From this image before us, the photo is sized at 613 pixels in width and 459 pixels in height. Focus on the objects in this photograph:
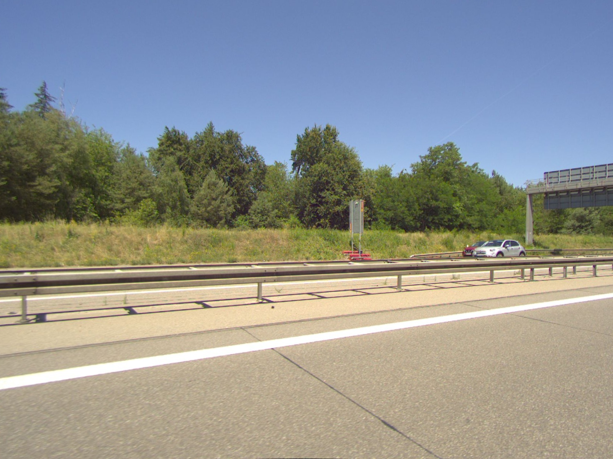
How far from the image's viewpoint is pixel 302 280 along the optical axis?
430 inches

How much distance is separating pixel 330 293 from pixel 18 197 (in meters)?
35.5

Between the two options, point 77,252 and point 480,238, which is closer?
point 77,252

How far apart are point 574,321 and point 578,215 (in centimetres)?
8514

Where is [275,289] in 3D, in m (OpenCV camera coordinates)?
(-0.74, 1.37, 8.86)

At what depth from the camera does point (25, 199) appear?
33.2 metres

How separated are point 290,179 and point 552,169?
3510 cm

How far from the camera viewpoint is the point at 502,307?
7.19 m

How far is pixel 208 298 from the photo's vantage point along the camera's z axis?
7.62 m

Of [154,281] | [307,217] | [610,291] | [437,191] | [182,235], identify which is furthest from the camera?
[307,217]

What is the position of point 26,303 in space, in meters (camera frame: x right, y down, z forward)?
(-5.43, 1.37, 7.26)

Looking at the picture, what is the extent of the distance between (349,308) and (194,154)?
192ft

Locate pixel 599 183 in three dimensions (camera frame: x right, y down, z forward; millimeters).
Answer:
(33078, -5031, 42822)

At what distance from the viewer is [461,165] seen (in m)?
55.4

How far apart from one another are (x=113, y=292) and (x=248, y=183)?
2058 inches

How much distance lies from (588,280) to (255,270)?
10556 millimetres

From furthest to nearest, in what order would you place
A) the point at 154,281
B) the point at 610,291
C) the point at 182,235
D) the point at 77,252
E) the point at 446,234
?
the point at 446,234, the point at 182,235, the point at 77,252, the point at 610,291, the point at 154,281

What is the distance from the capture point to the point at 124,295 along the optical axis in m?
8.02

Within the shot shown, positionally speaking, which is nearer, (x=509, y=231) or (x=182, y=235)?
(x=182, y=235)

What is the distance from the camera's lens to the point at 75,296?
797 centimetres

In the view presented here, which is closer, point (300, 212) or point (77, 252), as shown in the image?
point (77, 252)

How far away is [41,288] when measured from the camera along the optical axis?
18.5ft

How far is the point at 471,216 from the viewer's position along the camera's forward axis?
177ft
